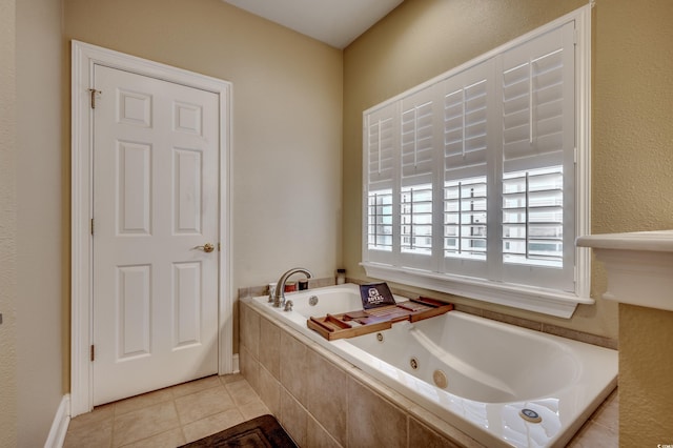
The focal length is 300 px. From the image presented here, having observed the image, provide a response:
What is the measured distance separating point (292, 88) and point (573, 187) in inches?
84.3

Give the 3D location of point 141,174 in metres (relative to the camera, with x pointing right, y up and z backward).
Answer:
(-1.27, 0.32, -1.94)

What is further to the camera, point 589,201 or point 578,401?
point 589,201

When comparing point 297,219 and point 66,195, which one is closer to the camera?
point 66,195

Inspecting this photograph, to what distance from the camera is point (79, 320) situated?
1.75 meters

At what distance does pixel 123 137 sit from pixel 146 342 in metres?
1.33

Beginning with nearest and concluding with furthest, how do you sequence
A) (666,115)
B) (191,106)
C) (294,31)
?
(666,115), (191,106), (294,31)

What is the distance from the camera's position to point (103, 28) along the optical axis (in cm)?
182

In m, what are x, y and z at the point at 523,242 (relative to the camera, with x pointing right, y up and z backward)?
(0.96, -0.09, -1.54)

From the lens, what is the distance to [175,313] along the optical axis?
206 centimetres

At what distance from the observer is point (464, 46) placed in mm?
1844

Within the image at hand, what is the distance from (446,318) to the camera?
1823mm

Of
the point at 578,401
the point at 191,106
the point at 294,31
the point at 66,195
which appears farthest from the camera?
the point at 294,31

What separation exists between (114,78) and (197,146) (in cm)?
59

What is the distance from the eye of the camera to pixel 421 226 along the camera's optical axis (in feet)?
6.83

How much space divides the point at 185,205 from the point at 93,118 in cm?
71

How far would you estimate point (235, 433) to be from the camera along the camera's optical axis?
1.57 meters

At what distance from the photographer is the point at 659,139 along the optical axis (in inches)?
46.1

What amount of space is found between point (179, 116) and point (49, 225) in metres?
1.02

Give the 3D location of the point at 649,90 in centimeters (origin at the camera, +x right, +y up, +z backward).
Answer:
(125, 53, -120)

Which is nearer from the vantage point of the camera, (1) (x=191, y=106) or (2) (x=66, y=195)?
(2) (x=66, y=195)

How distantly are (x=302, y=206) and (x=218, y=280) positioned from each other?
0.90 metres

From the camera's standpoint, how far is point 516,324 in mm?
1601
